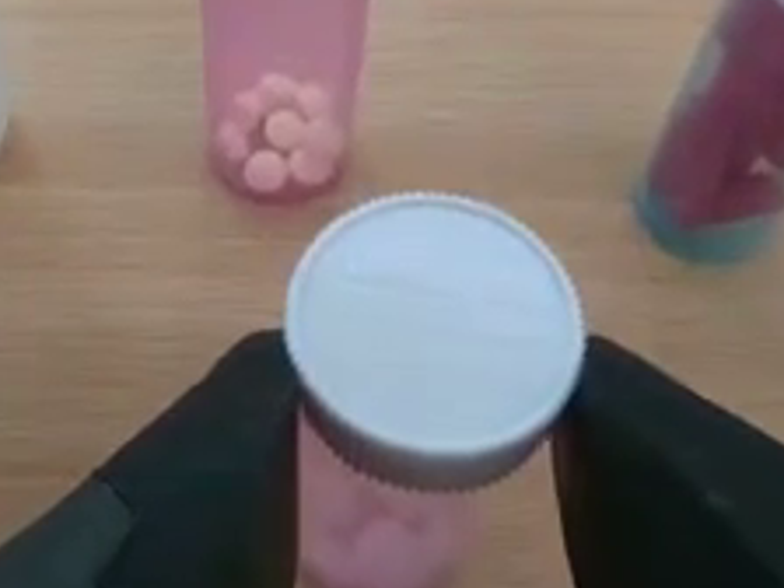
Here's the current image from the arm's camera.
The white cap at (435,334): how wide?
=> About 2.5 cm across.
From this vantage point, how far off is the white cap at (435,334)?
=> The camera is 9.4 cm from the white cap at (435,334).
